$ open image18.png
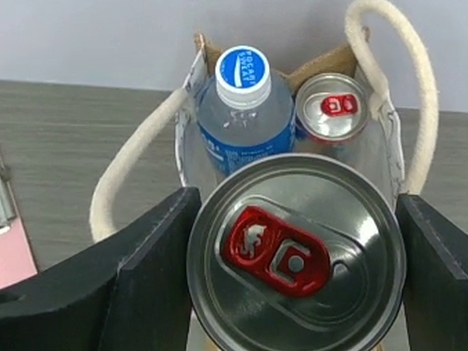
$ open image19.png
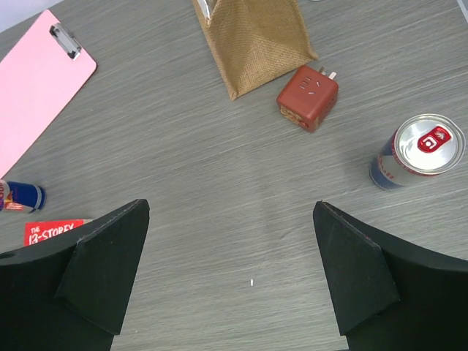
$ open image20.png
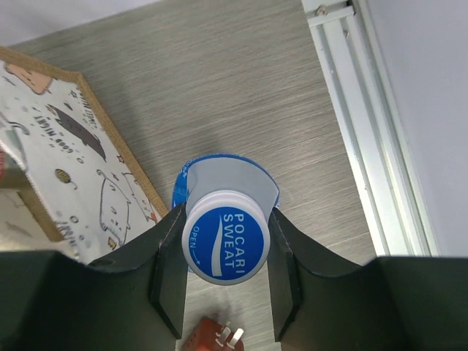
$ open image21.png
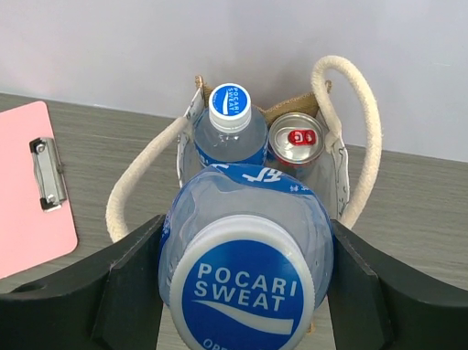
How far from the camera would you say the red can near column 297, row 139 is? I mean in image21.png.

around 32.3 cm

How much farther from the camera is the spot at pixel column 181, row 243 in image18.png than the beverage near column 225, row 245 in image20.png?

2.8 cm

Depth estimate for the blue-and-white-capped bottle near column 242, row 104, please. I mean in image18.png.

around 30.3 cm

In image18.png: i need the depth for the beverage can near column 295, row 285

around 12.1 cm

